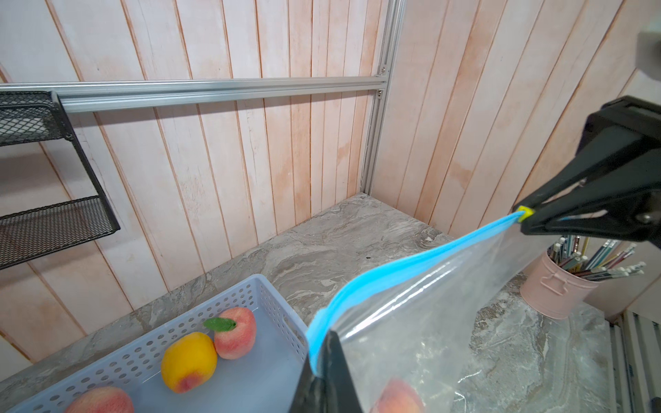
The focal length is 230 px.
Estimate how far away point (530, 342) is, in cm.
45.0
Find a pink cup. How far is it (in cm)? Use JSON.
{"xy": [554, 290], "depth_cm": 47.6}
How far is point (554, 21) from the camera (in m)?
0.466
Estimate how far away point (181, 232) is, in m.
0.476
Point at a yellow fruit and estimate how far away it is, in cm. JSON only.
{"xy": [189, 362], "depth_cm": 33.5}
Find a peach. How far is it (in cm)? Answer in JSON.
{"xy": [104, 399], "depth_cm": 29.4}
